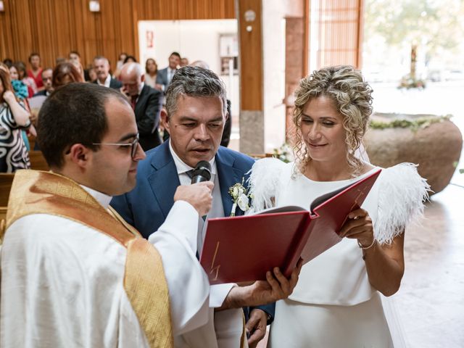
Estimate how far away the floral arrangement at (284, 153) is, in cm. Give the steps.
Edges: (273, 157), (290, 146)
True size ≈ 16.2 cm
Size in the image = √((290 − 273)² + (157 − 146)²) = 20 px
Focal length ≈ 480 px
Depth = focal length × true size ÷ size in the image = 480 × 16.2 ÷ 20 = 388.8 cm
